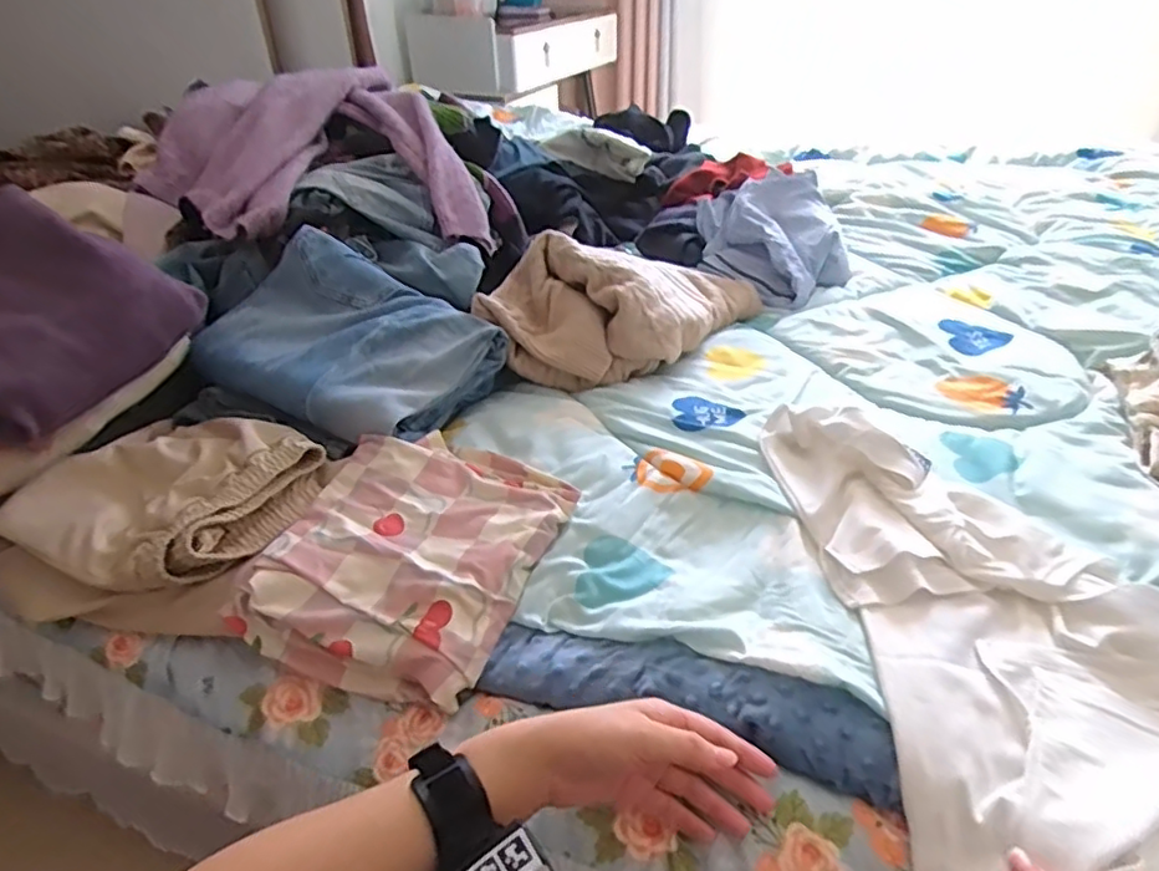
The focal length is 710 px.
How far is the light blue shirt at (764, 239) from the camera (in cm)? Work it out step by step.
Edges: (698, 265), (849, 265)
Actual span ≈ 24.3 cm
Apparent span = 849 − 698 = 151 px
Distance from the camera = focal length × actual span ÷ apparent span = 710 × 24.3 ÷ 151 = 114.3 cm
